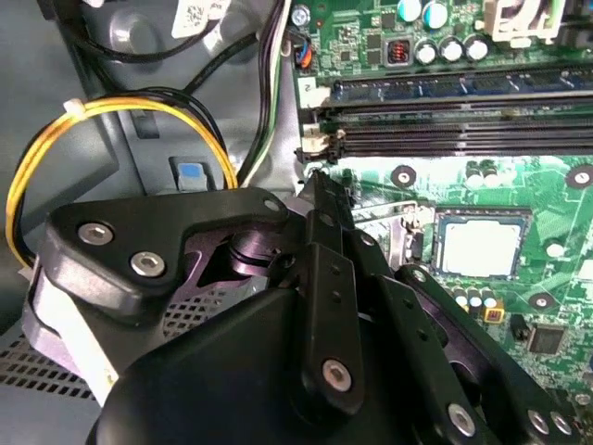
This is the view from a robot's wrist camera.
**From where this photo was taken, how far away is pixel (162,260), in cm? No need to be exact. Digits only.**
8

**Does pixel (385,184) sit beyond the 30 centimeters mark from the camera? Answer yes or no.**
No.

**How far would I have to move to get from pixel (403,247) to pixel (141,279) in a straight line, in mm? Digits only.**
153

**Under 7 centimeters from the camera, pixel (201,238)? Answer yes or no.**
No.

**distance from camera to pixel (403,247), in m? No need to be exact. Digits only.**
0.19

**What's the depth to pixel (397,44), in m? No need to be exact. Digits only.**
0.14

